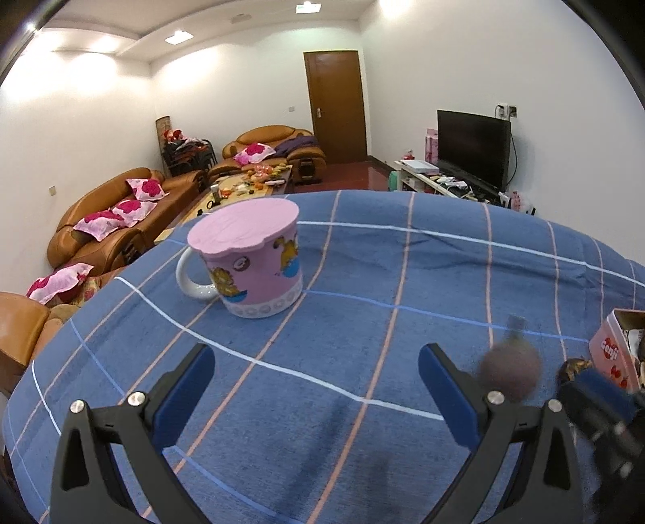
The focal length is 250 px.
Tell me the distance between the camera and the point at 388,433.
Somewhere near 12.5cm.
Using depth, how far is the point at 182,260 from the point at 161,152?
roughly 424.7cm
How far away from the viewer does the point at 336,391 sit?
Approximately 15.2cm.
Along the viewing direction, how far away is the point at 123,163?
Close to 245.6cm.
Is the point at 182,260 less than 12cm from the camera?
No
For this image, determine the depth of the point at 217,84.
Approximately 288.8cm.
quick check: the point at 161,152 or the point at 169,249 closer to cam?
I'd say the point at 169,249.
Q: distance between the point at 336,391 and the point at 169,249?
That's roughly 27.5cm.
